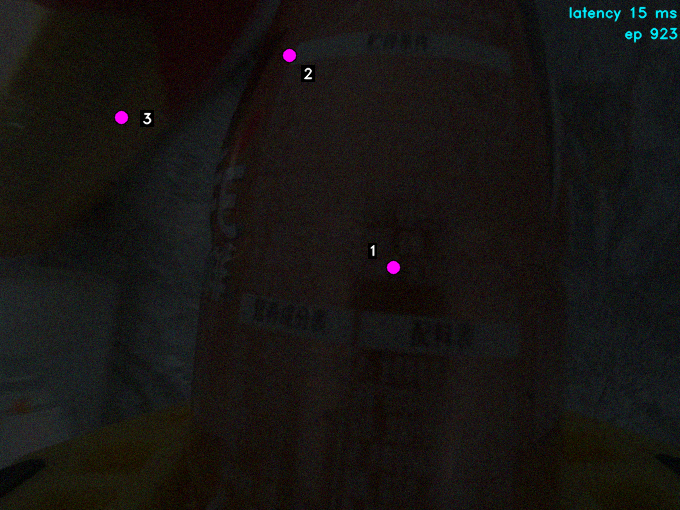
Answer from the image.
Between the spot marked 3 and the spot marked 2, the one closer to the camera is the spot marked 2.
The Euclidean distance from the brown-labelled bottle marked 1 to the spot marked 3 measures 9.2 cm.
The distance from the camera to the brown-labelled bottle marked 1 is 5.3 cm.
